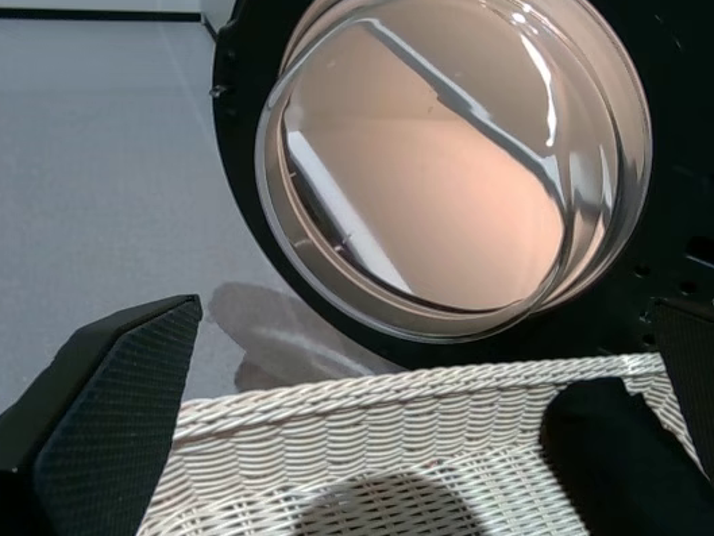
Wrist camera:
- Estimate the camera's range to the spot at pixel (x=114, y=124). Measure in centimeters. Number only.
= 108.1
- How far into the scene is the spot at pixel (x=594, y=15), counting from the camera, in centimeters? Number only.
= 29.3
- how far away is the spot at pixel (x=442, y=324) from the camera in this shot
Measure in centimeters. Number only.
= 41.8
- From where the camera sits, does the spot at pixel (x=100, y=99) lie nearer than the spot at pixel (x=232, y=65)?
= No.
